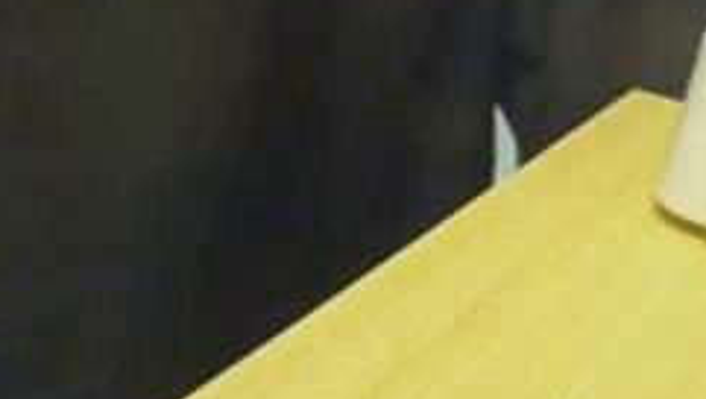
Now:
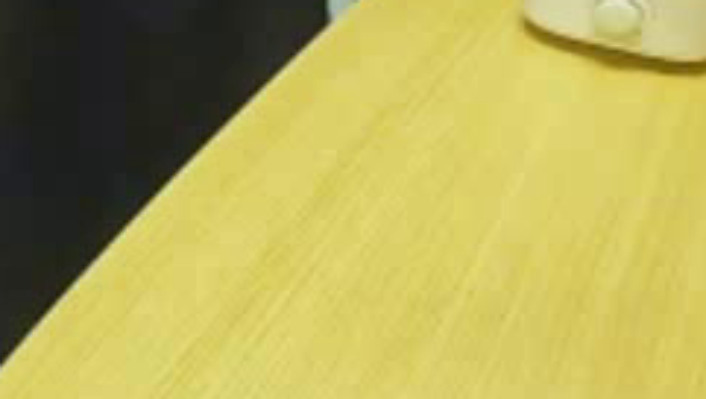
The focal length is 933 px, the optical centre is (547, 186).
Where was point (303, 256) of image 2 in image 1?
[430, 367]
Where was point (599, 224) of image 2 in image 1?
[685, 375]
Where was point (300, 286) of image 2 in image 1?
[423, 389]
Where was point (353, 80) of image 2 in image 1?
[501, 236]
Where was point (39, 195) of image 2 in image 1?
[211, 292]
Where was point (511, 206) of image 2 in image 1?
[613, 352]
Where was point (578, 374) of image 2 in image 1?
out of view
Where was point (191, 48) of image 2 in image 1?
[367, 189]
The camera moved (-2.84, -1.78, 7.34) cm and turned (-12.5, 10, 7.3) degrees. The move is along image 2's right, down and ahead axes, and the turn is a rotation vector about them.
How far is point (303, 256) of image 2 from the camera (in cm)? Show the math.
In image 1: (430, 367)
Lens distortion: too large to triangulate
Depth ≈ 37.1 cm
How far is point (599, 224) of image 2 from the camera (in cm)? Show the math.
In image 1: (685, 375)
Lens distortion: too large to triangulate
Depth ≈ 41.6 cm
